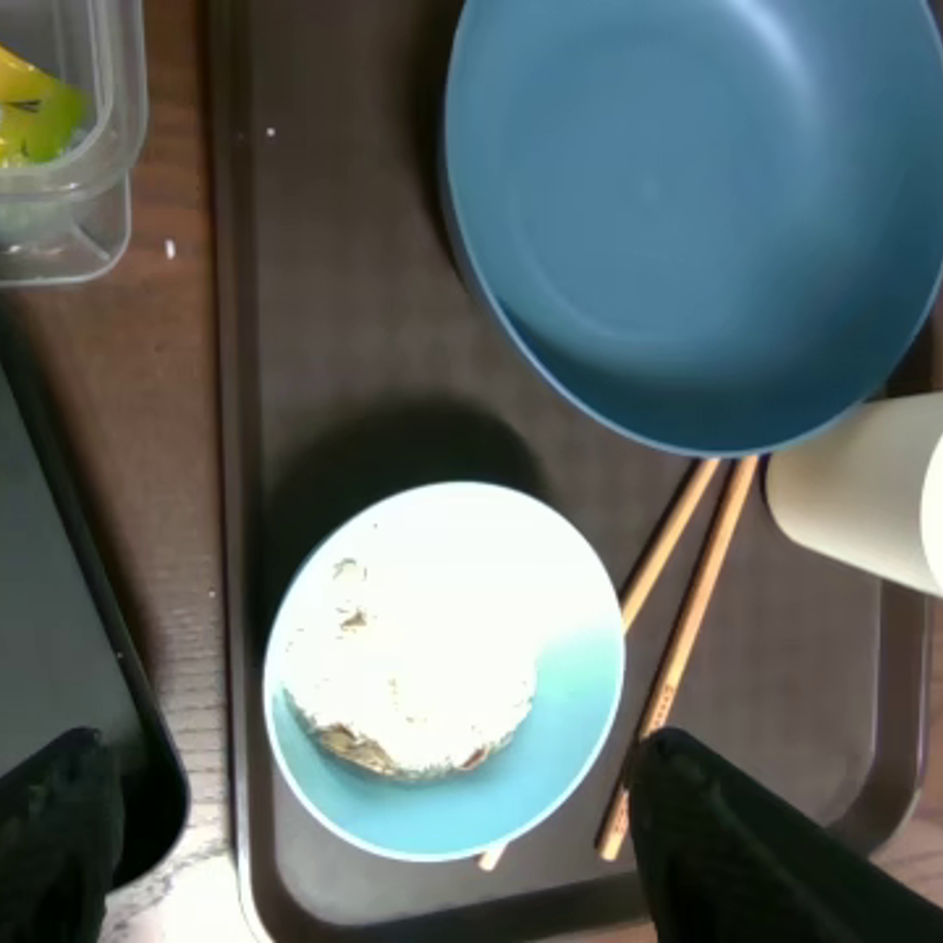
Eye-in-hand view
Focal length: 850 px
Q1. I need to know whether the scrap-filled bowl seen at (x=449, y=616) is less than 0.09 m from the hand's fingertips. Reply YES or NO.
A1. NO

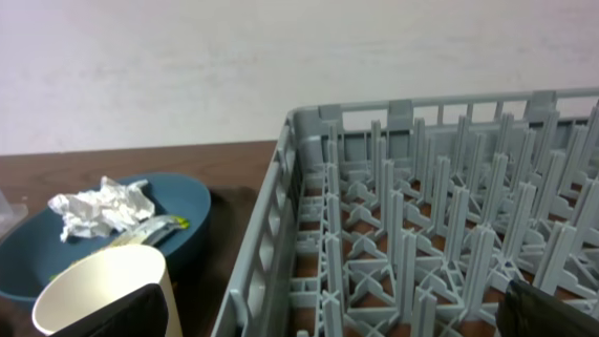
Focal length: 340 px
Q2. I need to know whether the bowl seen at (x=33, y=256) is less than 0.2 m from the hand's fingertips. Reply YES or NO.
A2. NO

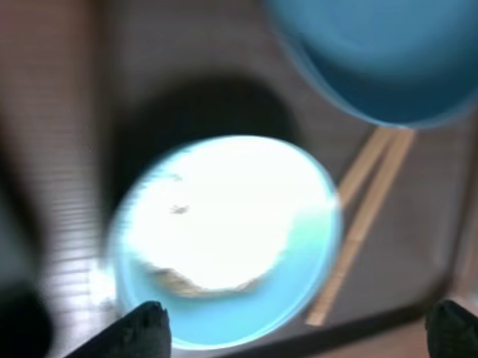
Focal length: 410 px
Q3. I need to know whether the scrap-filled bowl seen at (x=227, y=220) is less than 0.097 m from the hand's fingertips. Reply YES or NO.
A3. NO

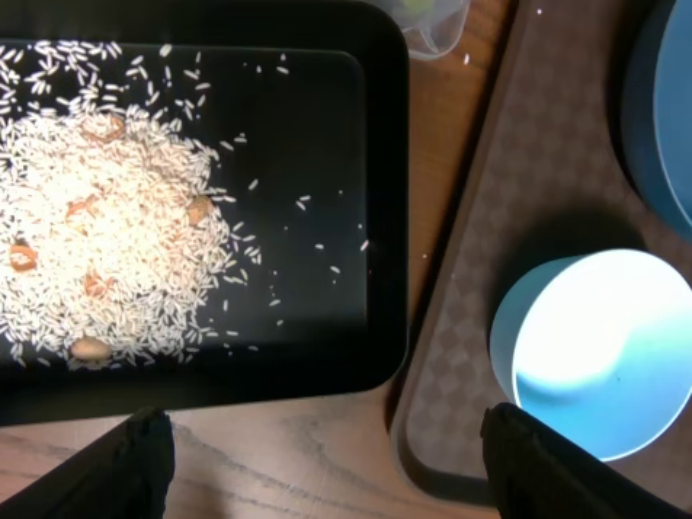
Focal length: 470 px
Q4. I need to know whether the bowl seen at (x=598, y=322) is less than 0.55 m from the hand's fingertips. Reply YES or NO.
A4. YES

